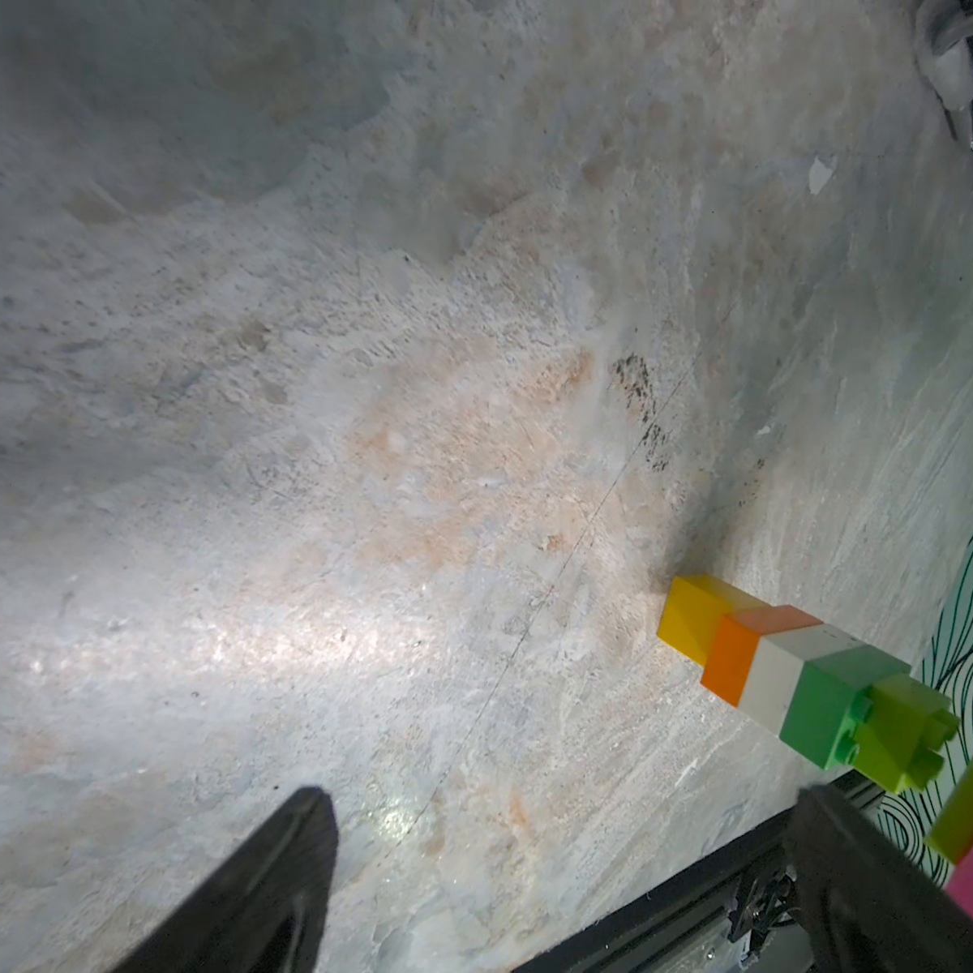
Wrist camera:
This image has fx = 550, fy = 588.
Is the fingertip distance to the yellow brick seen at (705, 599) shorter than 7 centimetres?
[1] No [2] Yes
1
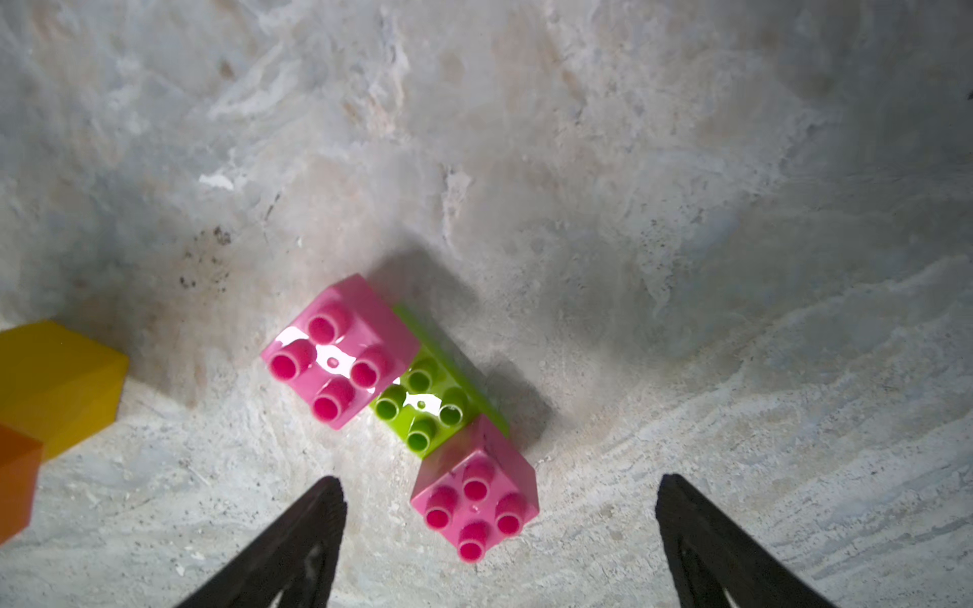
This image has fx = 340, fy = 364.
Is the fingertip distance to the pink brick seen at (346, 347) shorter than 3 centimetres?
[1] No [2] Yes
1
